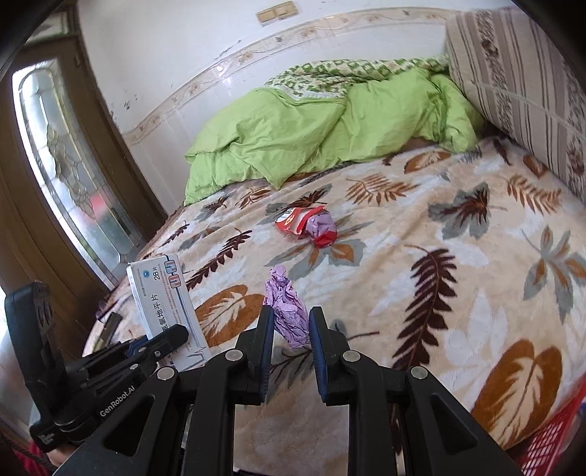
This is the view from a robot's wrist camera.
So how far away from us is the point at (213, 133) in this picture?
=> 706 mm.
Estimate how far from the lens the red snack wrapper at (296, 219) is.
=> 376 mm.
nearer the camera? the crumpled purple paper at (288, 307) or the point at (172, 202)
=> The crumpled purple paper at (288, 307).
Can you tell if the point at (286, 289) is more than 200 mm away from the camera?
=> No.
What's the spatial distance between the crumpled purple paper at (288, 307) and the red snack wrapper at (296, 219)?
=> 266 mm.
